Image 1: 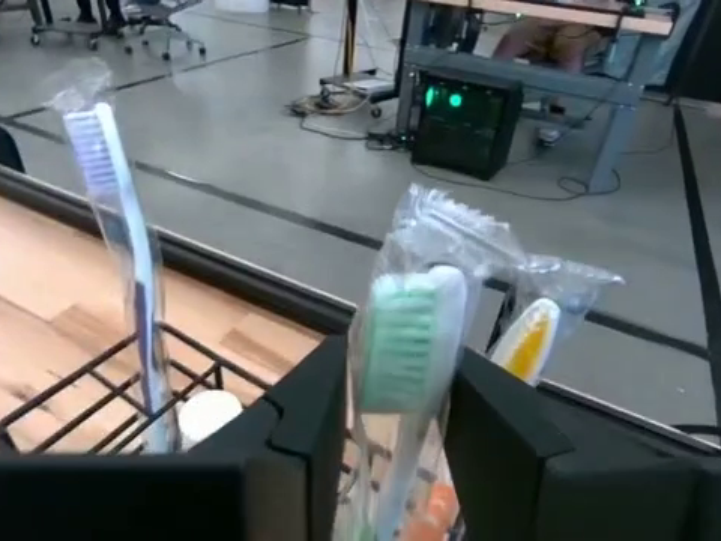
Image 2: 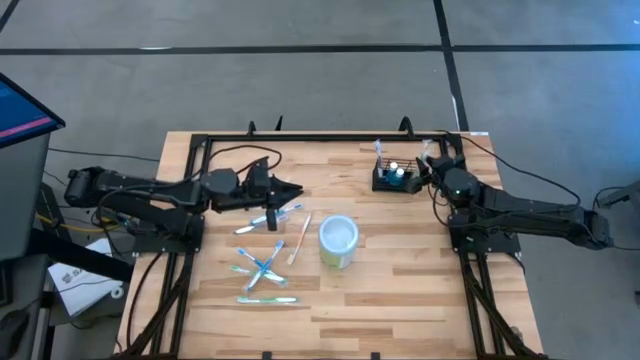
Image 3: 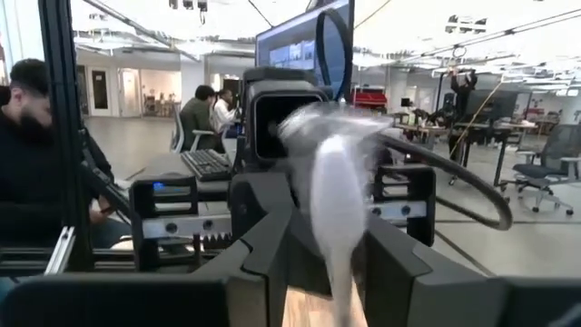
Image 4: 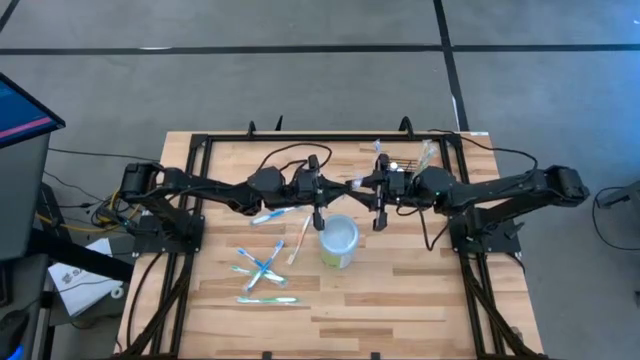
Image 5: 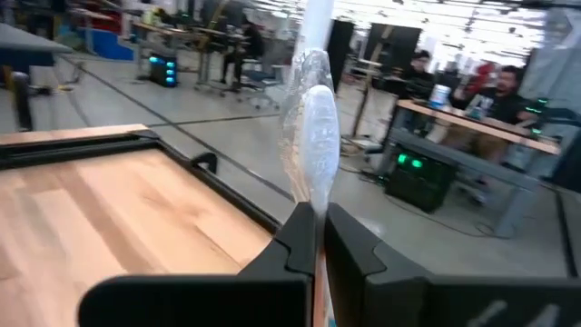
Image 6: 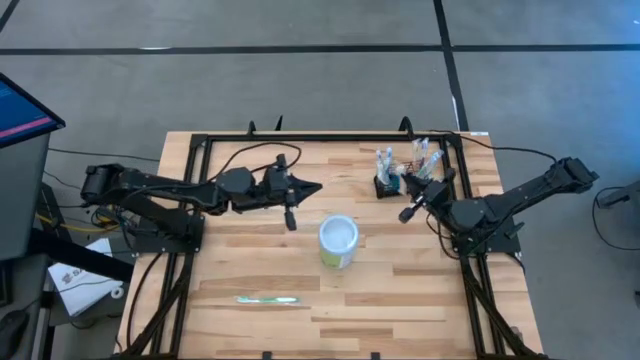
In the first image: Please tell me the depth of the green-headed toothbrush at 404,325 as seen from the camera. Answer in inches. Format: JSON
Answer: {"result_in": 3.2}
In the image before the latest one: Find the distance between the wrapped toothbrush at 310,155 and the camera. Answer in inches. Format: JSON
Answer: {"result_in": 4.0}
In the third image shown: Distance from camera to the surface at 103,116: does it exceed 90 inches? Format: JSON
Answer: {"result": true}
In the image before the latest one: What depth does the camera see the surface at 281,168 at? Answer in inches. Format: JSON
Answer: {"result_in": 115.1}
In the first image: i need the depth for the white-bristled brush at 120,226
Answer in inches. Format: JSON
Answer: {"result_in": 7.0}
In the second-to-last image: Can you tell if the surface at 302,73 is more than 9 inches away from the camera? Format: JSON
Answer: {"result": false}
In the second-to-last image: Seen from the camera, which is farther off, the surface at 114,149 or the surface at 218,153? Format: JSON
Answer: {"result": "surface at 218,153"}
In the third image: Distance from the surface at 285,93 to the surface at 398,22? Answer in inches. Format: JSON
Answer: {"result_in": 212.1}
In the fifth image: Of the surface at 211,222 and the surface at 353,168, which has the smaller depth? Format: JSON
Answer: {"result": "surface at 211,222"}
